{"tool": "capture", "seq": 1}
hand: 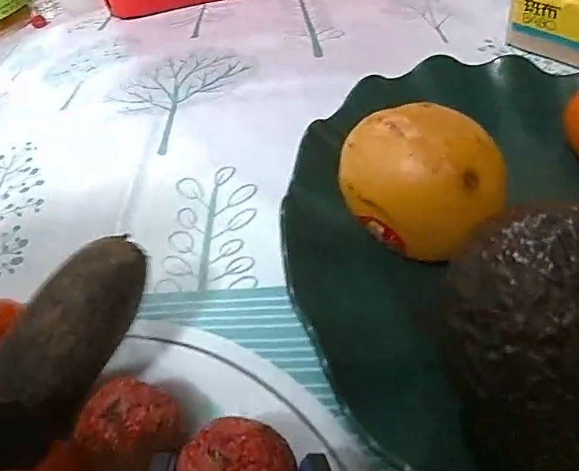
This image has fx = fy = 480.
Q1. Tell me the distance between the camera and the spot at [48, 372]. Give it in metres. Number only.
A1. 0.12

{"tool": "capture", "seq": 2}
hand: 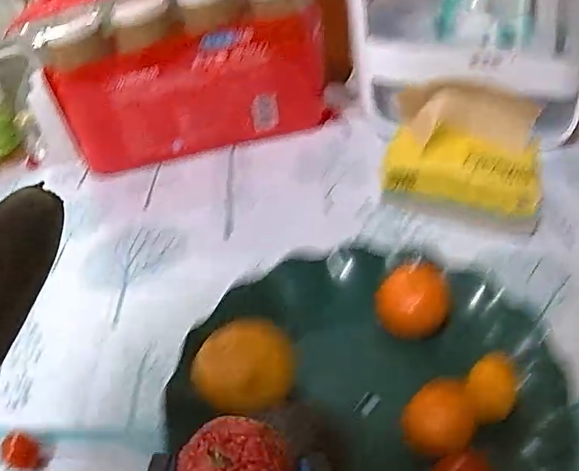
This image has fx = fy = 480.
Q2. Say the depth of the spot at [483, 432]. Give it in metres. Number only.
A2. 0.24

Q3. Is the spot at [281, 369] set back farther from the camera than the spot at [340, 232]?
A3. No.

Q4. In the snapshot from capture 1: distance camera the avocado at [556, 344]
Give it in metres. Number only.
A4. 0.09

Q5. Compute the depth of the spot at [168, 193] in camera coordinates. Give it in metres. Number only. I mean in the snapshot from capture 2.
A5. 0.47

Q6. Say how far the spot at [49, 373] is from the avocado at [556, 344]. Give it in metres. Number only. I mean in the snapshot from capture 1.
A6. 0.13

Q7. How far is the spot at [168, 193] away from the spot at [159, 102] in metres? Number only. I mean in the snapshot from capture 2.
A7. 0.10

